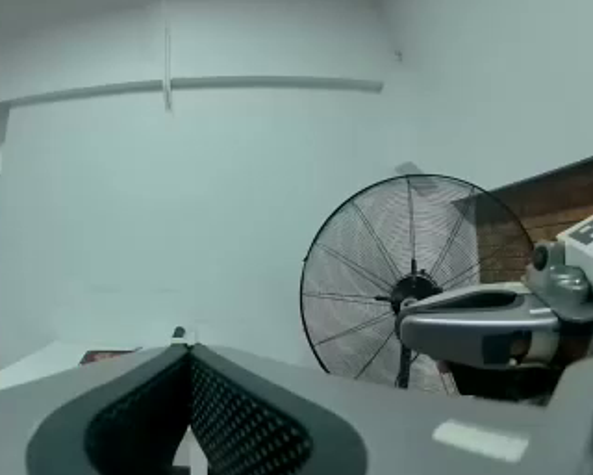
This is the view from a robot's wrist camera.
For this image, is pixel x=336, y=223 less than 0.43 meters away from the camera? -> no
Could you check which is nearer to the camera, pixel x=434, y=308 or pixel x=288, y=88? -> pixel x=434, y=308
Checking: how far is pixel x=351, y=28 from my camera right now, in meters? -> 1.530 meters
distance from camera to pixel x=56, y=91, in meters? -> 0.967 meters
